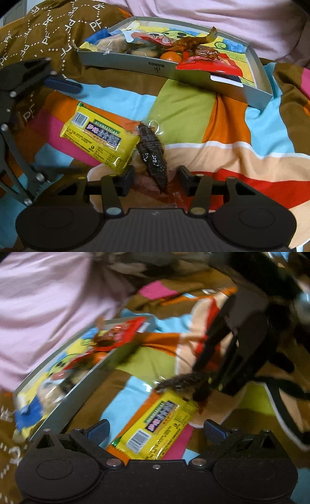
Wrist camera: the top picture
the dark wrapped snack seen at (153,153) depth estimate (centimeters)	15.6
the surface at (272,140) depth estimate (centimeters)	15.2
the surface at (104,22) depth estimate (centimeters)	24.5
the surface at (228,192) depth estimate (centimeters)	6.8
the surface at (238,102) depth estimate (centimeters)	18.1
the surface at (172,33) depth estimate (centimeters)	30.9
